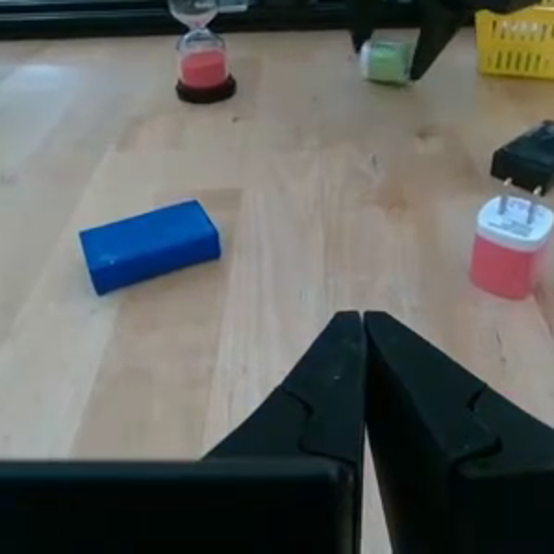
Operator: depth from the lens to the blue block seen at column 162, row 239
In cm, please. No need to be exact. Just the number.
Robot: 29
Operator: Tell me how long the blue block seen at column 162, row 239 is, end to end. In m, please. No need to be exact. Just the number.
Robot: 0.06
